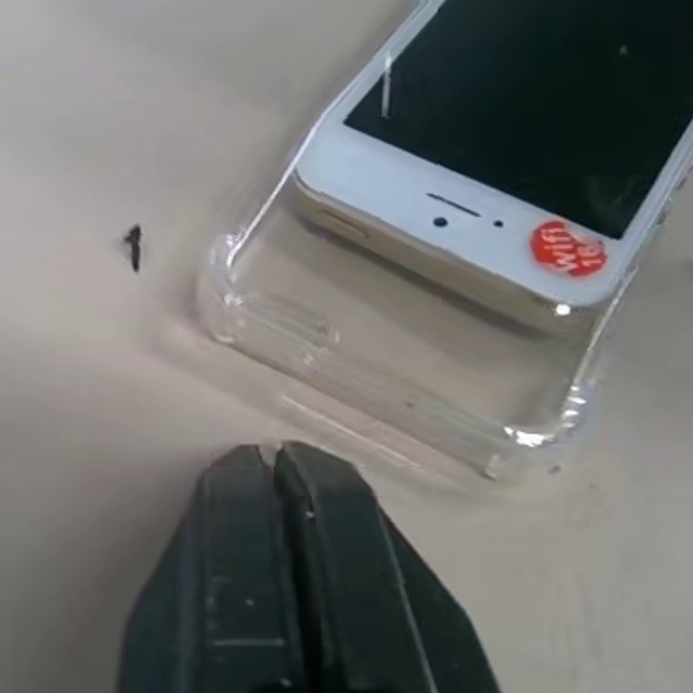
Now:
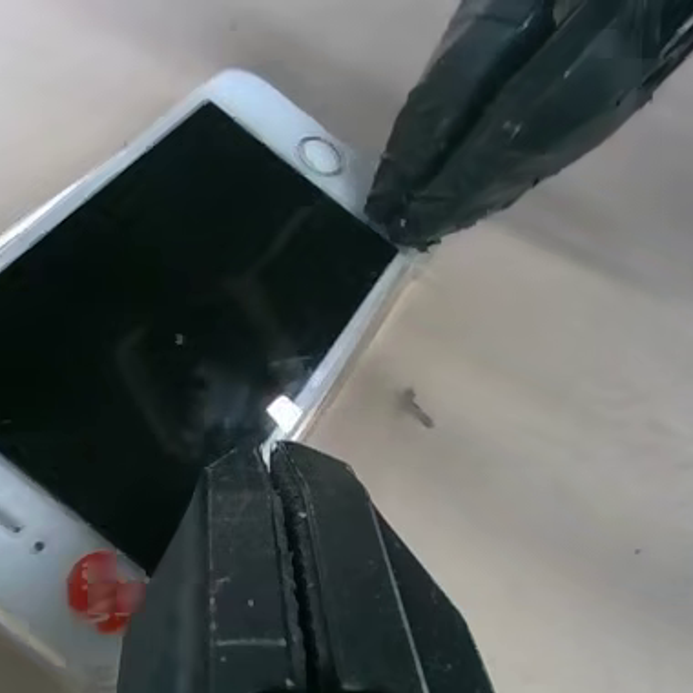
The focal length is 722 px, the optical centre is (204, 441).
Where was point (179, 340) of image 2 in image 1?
moved
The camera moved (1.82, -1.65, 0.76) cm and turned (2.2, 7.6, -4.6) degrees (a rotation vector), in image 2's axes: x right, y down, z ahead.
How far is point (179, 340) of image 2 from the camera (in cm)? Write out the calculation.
In image 1: it moved, so can't triangulate
Depth: about 12.0 cm
